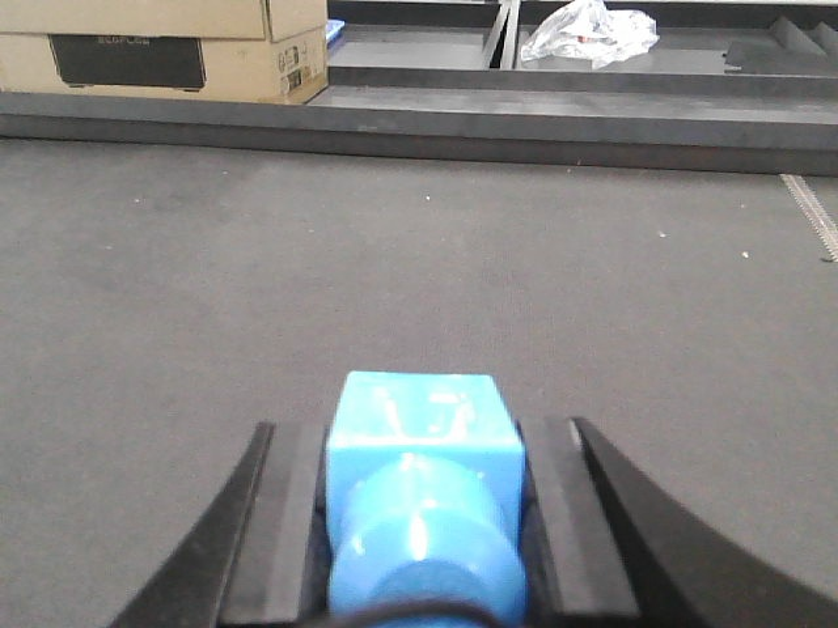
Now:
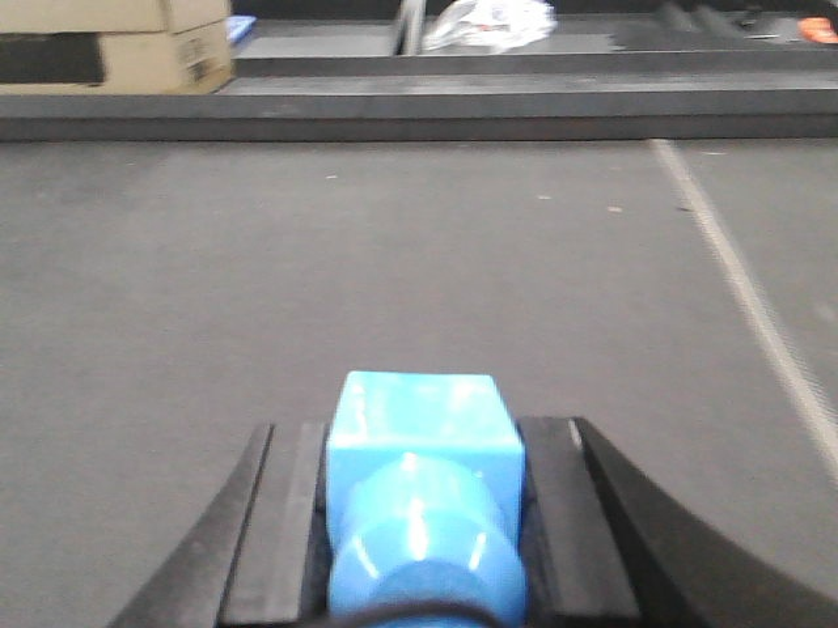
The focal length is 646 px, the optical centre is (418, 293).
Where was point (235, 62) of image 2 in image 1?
[328, 69]
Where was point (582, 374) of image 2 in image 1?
[715, 452]
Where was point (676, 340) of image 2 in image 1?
[825, 418]
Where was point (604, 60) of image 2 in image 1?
[724, 83]
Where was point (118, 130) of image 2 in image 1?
[213, 136]
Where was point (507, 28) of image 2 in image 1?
[609, 41]
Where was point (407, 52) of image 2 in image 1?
[505, 64]
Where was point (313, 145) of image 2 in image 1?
[409, 162]
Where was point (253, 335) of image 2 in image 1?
[345, 371]
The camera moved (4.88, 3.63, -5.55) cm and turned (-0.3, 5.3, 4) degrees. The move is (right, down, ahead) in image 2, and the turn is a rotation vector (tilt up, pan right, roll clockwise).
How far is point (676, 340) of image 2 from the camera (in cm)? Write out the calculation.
Match in image 1: (825, 418)
Lens distortion: small
Corrected for the turn = (825, 418) rotated by (0.3, -5.3, -4) degrees = (753, 383)
Parallax in x = 753 − 676 = 77 px
Pixels from centre = 753 − 418 = 335 px
Depth = (focal length × move right − pixels from centre × move ahead) ÷ parallax = (646 × 4.88 − 335 × (-5.55)) ÷ 77 = (3152.48 − (-1859.25)) ÷ 77 = 5011.73 ÷ 77 = 65.1 cm
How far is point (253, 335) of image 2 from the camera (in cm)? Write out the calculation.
Match in image 1: (345, 371)
Lens distortion: small
Corrected for the turn = (345, 371) rotated by (0.3, -5.3, -4) degrees = (289, 376)
Parallax in y = 376 − 335 = 41 px
Pixels from centre = 376 − 293 = 83 px
Depth = (focal length × move down − pixels from centre × move ahead) ÷ parallax = (646 × 3.63 − 83 × (-5.55)) ÷ 41 = (2344.98 − (-460.65)) ÷ 41 = 2805.63 ÷ 41 = 68.4 cm
